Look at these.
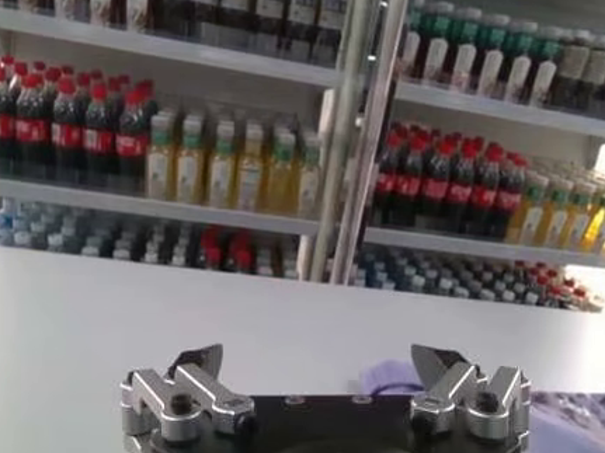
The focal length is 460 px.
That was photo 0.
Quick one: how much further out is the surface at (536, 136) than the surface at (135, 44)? about 0.57 m
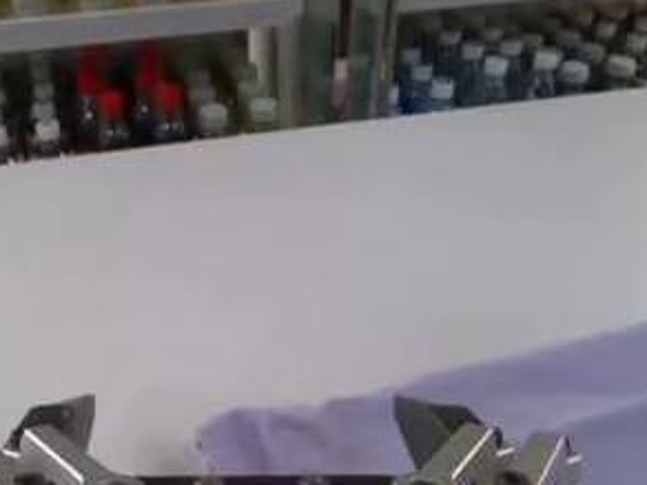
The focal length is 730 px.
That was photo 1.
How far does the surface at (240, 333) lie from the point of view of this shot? about 0.28 m
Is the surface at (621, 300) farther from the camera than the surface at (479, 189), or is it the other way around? the surface at (479, 189)
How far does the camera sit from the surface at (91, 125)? about 0.94 m
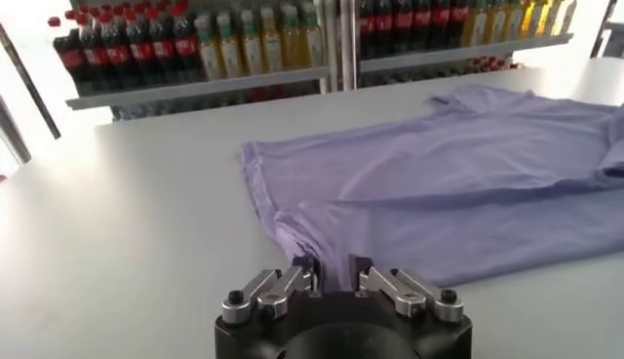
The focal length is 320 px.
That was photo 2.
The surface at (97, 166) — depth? about 0.48 m
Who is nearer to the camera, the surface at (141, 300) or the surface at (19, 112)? the surface at (141, 300)
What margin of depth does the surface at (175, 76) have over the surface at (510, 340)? about 0.88 m
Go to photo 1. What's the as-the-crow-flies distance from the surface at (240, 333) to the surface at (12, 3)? about 0.70 m
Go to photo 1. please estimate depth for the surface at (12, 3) about 0.81 m
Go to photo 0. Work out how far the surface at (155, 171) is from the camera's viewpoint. about 1.08 m
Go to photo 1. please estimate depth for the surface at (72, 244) about 0.32 m
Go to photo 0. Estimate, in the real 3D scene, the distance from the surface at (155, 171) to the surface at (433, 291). about 0.79 m
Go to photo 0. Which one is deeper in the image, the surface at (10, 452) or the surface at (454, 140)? the surface at (454, 140)
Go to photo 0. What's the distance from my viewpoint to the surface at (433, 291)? about 1.28 m
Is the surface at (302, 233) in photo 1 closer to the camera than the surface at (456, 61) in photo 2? yes
